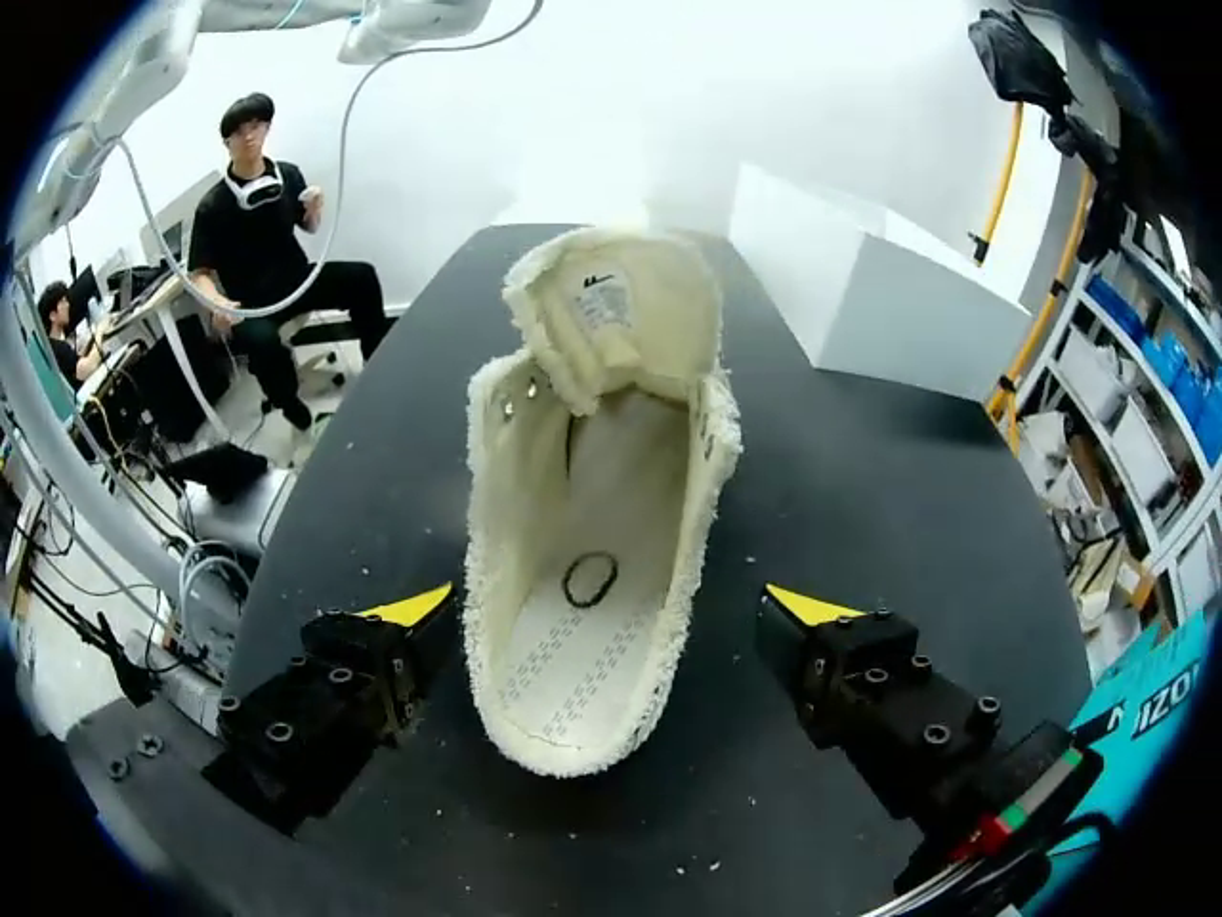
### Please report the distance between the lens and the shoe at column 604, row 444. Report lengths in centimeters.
Roughly 24.4 centimeters.

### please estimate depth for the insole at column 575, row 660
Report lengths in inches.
Its depth is about 6.2 inches.

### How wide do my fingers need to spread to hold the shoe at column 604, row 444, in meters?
It's about 0.083 meters across.

